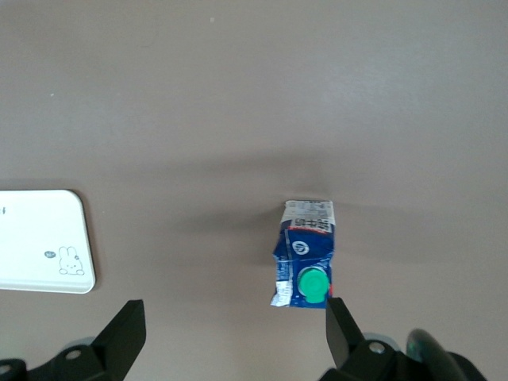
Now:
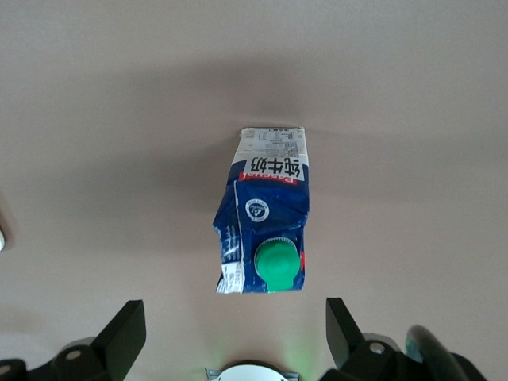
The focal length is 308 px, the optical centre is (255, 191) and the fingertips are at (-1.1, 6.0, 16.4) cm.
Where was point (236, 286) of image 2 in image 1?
[285, 298]
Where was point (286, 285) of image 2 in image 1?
[319, 299]
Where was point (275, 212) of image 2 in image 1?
[312, 249]
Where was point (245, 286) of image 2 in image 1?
[292, 299]
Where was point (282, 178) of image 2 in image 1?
[316, 230]
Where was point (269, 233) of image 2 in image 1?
[308, 261]
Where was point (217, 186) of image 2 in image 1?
[267, 243]
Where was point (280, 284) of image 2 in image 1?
[315, 298]
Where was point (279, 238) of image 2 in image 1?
[314, 267]
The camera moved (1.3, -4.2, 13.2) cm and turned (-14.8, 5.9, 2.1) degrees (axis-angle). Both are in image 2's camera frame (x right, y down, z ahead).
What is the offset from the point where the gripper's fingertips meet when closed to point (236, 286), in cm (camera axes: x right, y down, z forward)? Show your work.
In image 1: (285, 298)
Lens distortion: small
Without the rotation = (285, 298) rotated by (14.8, -5.9, -2.1) degrees = (255, 214)
Parallax in y = 214 − 286 = -72 px
Pixels from centre = 214 − 191 = 23 px
Depth = (focal length × move down − pixels from centre × move ahead) / parallax = (308 × (-4.2) − 23 × 13.2) / (-72) = (-1293.6 − 303.6) / (-72) = -1597.2 / (-72) = 22.2 cm
Right of the camera = (x − centre x) × depth / focal length = (236 − 255) × 22.2 / 308 = -1.4 cm
Down from the camera = (y − centre y) × depth / focal length = (286 − 191) × 22.2 / 308 = 6.8 cm
Offset = (right, down, depth) − fingertips = (-1.4, 6.8, 22.2) − (-1.1, 6.0, 16.4) = (-0.3, 0.8, 5.8) cm
Would closing now pinch that exact spot? no
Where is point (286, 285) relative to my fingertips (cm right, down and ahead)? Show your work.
In image 1: (319, 299)
Lens distortion: small
Without the rotation = (319, 299) rotated by (14.8, -5.9, -2.1) degrees = (286, 213)
Parallax in y = 213 − 285 = -72 px
Pixels from centre = 213 − 191 = 22 px
Depth = (focal length × move down − pixels from centre × move ahead) / parallax = (308 × (-4.2) − 22 × 13.2) / (-72) = (-1293.6 − 290.4) / (-72) = -1584 / (-72) = 22.0 cm
Right of the camera = (x − centre x) × depth / focal length = (286 − 255) × 22.0 / 308 = 2.2 cm
Down from the camera = (y − centre y) × depth / focal length = (285 − 191) × 22.0 / 308 = 6.7 cm
Offset = (right, down, depth) − fingertips = (2.2, 6.7, 22.0) − (-1.1, 6.0, 16.4) = (3.3, 0.7, 5.6) cm
Would closing now pinch that exact spot? no
